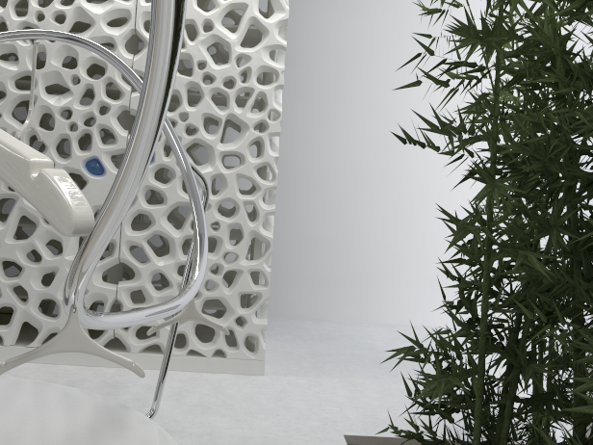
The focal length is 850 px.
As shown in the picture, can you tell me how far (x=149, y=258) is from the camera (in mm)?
5624

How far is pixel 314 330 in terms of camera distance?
743cm

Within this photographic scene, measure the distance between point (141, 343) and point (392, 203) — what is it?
3.18m

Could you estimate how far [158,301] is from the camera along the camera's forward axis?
18.5 ft

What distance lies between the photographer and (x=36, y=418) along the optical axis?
397 centimetres

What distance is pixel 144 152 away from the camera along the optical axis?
178 centimetres

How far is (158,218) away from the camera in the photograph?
560cm

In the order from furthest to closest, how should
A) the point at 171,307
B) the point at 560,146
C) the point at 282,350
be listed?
the point at 282,350 → the point at 171,307 → the point at 560,146

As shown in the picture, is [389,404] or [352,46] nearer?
[389,404]

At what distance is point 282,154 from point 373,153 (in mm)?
855

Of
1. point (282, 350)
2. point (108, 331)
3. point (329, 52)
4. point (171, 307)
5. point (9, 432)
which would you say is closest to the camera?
point (171, 307)

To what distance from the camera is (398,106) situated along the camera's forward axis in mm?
7940

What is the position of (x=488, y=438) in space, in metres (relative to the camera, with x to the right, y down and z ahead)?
(0.70, 0.79, 3.19)

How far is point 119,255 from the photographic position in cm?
559

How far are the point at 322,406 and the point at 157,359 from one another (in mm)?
1228

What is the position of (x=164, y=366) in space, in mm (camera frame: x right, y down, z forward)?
(-682, 738, 4439)

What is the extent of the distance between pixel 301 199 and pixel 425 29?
6.46 feet

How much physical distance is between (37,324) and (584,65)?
13.0 ft

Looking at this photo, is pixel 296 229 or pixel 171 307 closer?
pixel 171 307

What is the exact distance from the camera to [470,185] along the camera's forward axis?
8032mm

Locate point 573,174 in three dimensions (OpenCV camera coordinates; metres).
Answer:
(0.88, -0.15, 2.73)

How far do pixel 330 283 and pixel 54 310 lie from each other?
2.49 metres

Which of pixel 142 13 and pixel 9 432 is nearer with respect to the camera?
pixel 9 432
